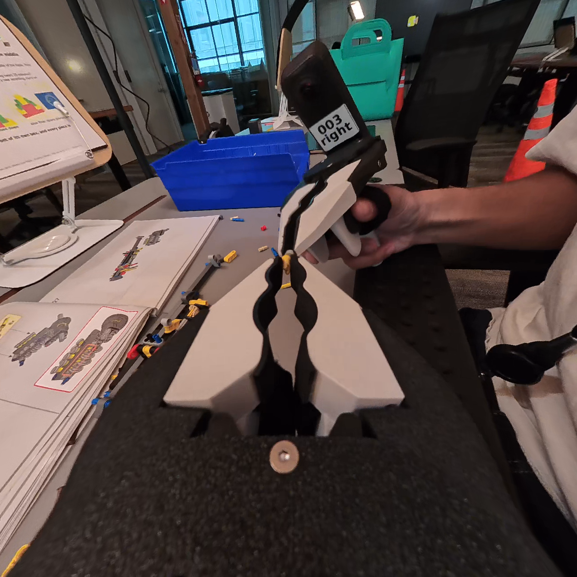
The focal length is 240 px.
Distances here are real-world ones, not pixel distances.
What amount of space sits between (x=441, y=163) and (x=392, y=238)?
87.7 cm

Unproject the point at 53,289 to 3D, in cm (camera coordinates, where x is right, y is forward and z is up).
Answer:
(-34.6, 35.6, -0.2)

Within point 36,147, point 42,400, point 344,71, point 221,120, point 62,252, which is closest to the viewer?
point 42,400

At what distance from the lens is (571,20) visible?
2721 millimetres

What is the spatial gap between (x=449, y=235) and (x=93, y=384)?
400mm

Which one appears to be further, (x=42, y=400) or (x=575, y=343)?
(x=42, y=400)

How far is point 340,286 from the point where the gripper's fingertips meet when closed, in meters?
0.164

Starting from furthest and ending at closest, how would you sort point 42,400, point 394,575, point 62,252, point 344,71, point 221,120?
point 344,71, point 221,120, point 62,252, point 42,400, point 394,575

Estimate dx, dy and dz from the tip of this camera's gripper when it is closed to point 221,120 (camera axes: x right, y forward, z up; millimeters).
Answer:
(-216, 629, 529)

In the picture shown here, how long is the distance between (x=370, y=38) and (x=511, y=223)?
1192 millimetres

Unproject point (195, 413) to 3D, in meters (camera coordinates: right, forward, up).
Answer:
(-0.024, 0.062, -0.032)

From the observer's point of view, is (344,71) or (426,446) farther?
(344,71)

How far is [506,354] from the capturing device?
19.8 cm

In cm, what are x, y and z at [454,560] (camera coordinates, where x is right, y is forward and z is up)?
(2.6, 3.8, -4.3)

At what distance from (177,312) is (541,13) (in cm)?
780.1

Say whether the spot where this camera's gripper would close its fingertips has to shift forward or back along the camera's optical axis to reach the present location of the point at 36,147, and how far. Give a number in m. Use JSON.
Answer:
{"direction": "forward", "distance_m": 0.222}

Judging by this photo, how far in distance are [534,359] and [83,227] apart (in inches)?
29.46

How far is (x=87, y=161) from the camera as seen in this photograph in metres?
0.421

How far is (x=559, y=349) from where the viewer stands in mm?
178

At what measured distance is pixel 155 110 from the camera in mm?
4655

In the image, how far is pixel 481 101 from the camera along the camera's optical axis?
33.80 inches

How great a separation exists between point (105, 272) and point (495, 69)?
4.248ft

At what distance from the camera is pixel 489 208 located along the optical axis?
0.865 ft

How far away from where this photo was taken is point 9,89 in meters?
0.363

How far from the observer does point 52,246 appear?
458 millimetres

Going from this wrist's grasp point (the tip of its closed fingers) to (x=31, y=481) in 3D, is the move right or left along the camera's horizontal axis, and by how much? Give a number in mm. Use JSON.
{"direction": "left", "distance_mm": 188}

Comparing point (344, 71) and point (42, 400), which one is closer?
point (42, 400)
